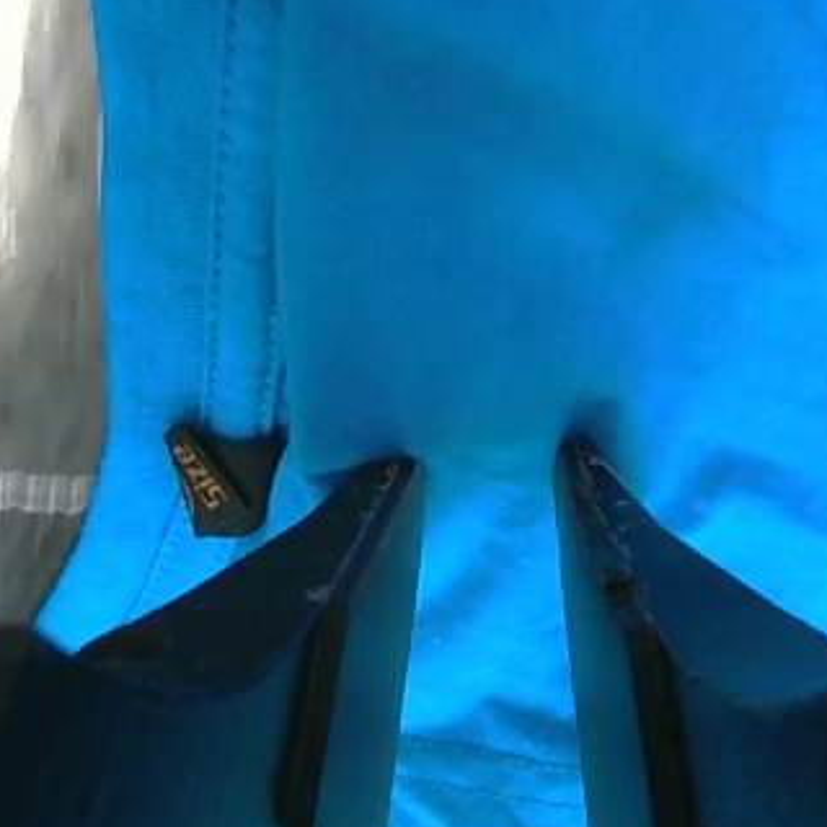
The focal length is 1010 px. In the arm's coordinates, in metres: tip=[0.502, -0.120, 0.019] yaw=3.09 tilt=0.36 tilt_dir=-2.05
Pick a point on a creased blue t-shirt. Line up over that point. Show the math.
Creased blue t-shirt: at (743, 94)
Going straight down, the gripper lands at: (484, 460)
Offset right in the image ≈ 0.031 m
Offset up in the image ≈ 0.056 m
Image right, in the arm's axes = (cos(yaw), sin(yaw)) = (cos(3.09), sin(3.09)) = (-0.999, 0.052)
Image up, in the arm's axes = (-sin(yaw), cos(yaw)) = (-0.052, -0.999)
Move = offset right × image right + offset up × image up = 0.031 × (-0.999, 0.052) + 0.056 × (-0.052, -0.999) = (-0.034, -0.054) m
New position = tip + move = (0.502, -0.120) + (-0.034, -0.054) = (0.468, -0.174) m
Length of the move = √((-0.034)² + (-0.054)²) = 0.064 m
Lined up before the move (within 0.02 m)? 0.064 ≥ 0.02, so no
